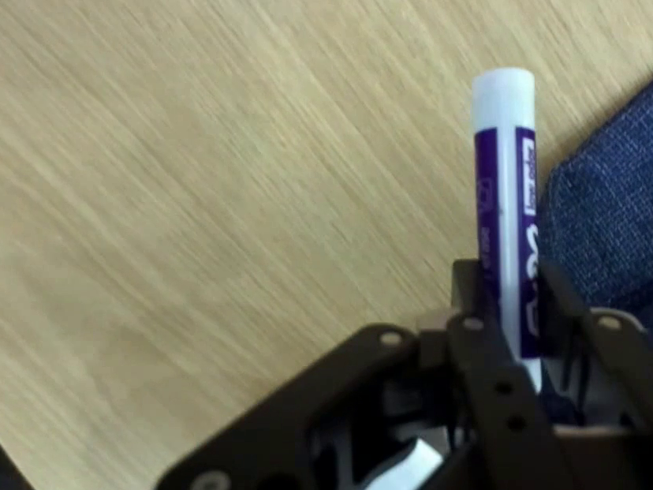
more remote of the table at (166, 147) and the marker at (509, 187) - The table
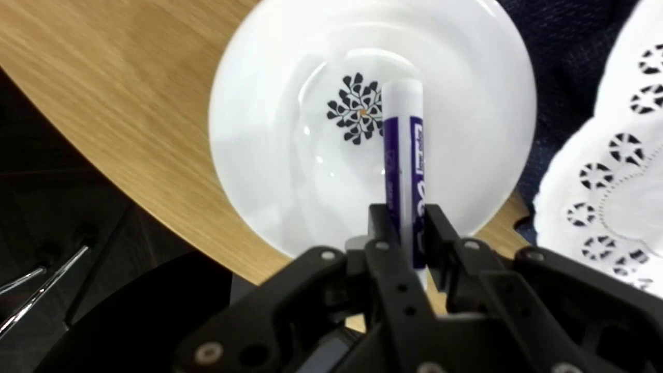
more remote of the marker at (404, 166) and the surface at (600, 256) - The surface at (600, 256)
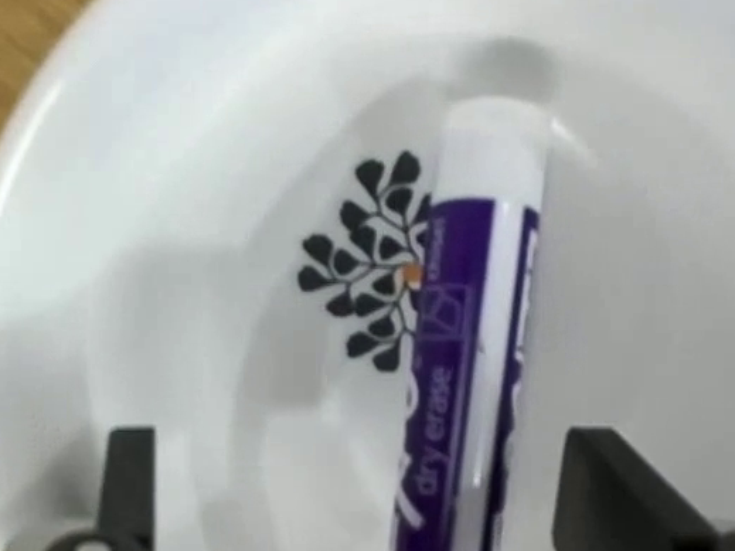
more remote of the surface at (547, 65) and the surface at (104, 439) - The surface at (547, 65)
